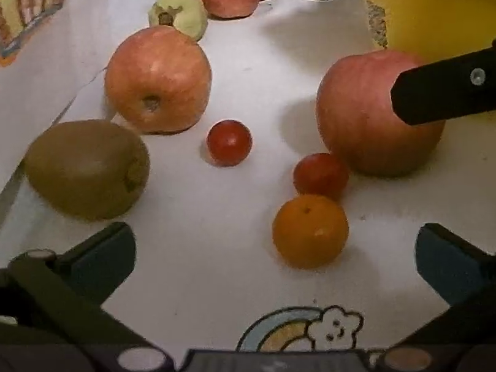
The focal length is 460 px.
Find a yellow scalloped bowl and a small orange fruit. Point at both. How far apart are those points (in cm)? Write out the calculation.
Yellow scalloped bowl: at (429, 8), depth ≈ 23.5 cm
Small orange fruit: at (309, 229), depth ≈ 17.7 cm
Gap across the image ≈ 12.7 cm
Depth gap = 23.5 − 17.7 = 5.8 cm
Straight-line distance = √(gap across the image² + depth gap²) = √(12.7² + 5.8²) = 14.0 cm
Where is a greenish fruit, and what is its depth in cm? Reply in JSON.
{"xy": [88, 169], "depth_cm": 19.4}
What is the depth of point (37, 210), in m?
0.212
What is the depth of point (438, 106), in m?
0.140
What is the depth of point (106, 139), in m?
0.205
